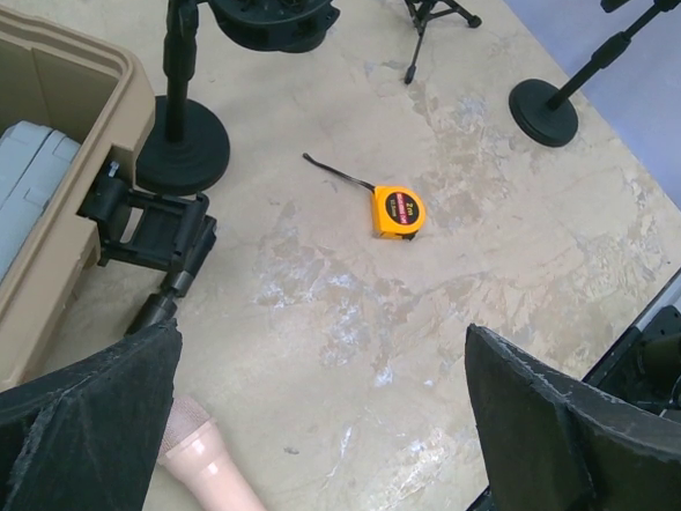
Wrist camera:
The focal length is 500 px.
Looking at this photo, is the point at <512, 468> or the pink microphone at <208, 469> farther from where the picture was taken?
The pink microphone at <208, 469>.
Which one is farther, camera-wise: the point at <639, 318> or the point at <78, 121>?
The point at <639, 318>.
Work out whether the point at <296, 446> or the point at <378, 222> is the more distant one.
The point at <378, 222>.
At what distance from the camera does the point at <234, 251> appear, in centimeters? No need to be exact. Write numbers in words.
Forty-seven centimetres.
